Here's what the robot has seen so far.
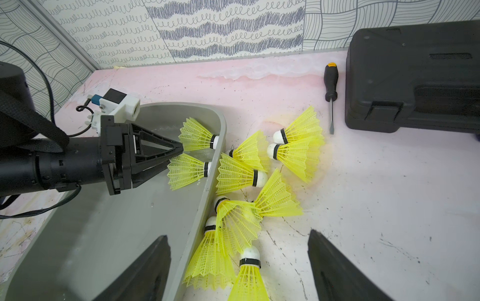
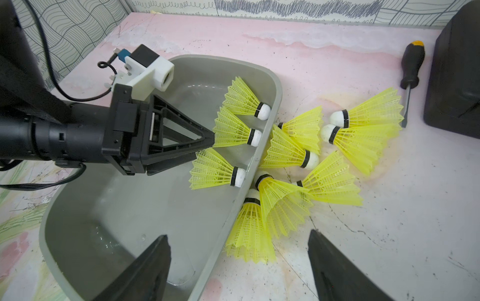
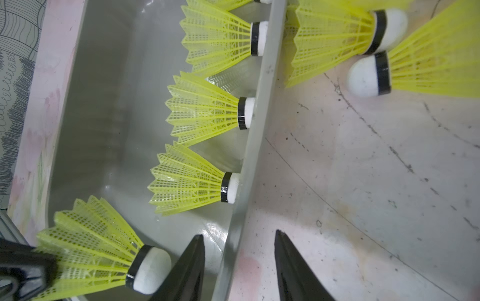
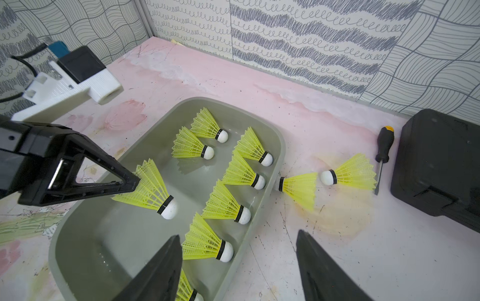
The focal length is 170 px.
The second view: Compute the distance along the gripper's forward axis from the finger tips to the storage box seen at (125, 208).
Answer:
Around 141 mm
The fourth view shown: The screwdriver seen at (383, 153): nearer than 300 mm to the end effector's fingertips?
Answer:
No
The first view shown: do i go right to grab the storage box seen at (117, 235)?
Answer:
No
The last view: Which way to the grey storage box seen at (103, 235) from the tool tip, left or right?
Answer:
Left
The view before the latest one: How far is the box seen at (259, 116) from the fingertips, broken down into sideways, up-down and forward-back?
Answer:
Right: 12 mm, up: 59 mm, forward: 32 mm
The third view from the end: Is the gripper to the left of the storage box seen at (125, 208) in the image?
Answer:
No
